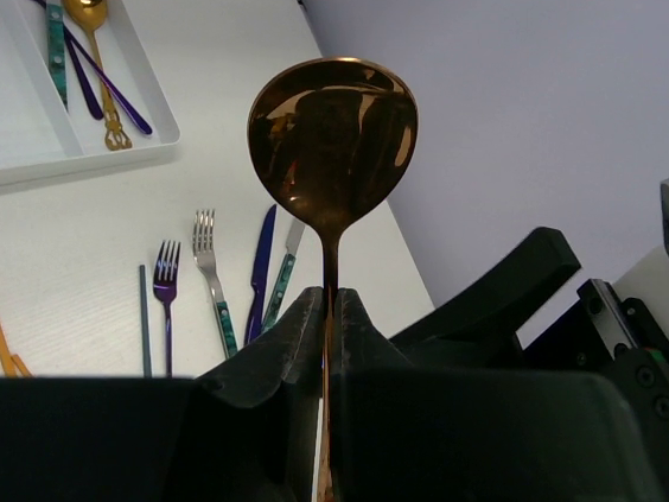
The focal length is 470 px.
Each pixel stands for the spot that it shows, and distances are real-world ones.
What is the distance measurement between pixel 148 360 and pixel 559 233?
370mm

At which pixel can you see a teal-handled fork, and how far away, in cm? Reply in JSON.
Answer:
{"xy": [211, 274], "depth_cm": 49.3}

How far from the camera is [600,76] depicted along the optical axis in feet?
1.93

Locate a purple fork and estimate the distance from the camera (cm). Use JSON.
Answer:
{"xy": [166, 298], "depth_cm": 44.9}

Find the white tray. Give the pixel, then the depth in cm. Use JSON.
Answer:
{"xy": [76, 161], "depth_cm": 39.7}

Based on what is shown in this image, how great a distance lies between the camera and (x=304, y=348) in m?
0.10

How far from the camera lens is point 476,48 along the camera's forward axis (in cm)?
66.4

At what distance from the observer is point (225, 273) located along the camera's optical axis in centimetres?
50.9

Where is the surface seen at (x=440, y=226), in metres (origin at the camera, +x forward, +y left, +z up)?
(0.790, -0.182, 0.043)

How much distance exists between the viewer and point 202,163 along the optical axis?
1.725 feet

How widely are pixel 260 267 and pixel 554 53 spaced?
18.96 inches

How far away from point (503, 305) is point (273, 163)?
0.10m

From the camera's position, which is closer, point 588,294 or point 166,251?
point 588,294

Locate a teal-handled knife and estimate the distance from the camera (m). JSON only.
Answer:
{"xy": [281, 286], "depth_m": 0.553}

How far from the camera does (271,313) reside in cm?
53.0

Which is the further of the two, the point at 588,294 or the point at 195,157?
the point at 195,157

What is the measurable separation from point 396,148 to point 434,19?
25.92 inches

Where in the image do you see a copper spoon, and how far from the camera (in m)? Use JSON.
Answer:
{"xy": [332, 144], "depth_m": 0.121}

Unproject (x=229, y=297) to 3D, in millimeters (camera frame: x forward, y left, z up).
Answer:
(503, 113, -50)

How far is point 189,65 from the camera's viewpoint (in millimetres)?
551

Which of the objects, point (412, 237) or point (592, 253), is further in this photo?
point (412, 237)

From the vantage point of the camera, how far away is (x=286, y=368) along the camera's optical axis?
84 mm
